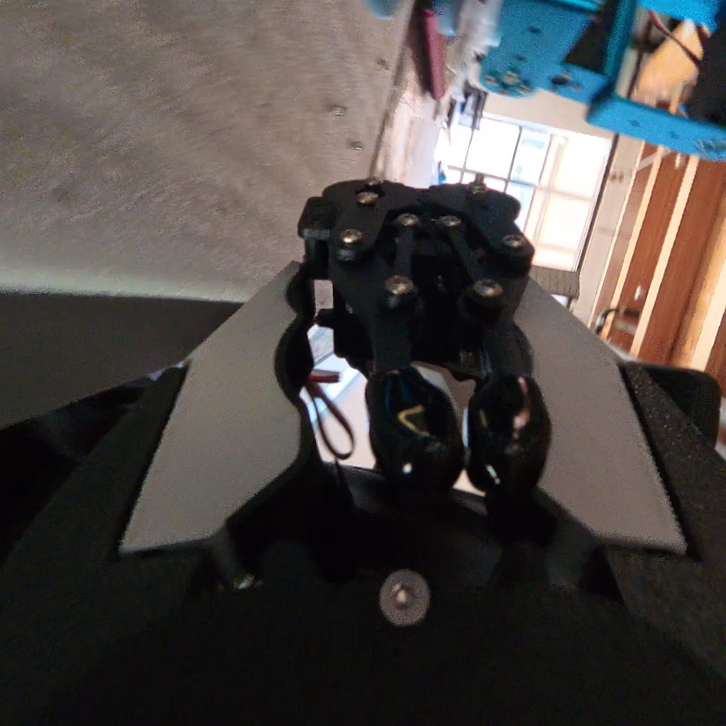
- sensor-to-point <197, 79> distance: 114 mm
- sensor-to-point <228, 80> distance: 126 mm
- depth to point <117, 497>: 74 mm
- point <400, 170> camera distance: 410 mm
